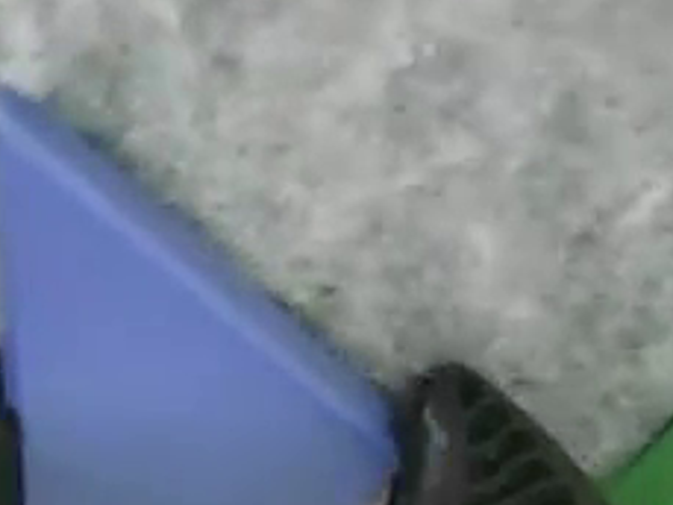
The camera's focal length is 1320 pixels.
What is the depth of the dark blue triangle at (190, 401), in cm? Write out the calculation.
Real size ≈ 3.0 cm
Opposite edges: (16, 415), (373, 387)
Size in pixels = √((373 − 16)² + (415 − 387)²) = 358 px
Depth = focal length × real size ÷ size in pixels = 1320 × 3.0 ÷ 358 = 11.1 cm
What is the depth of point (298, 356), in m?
0.11
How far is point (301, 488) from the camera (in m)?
0.11
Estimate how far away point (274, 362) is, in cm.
10.8
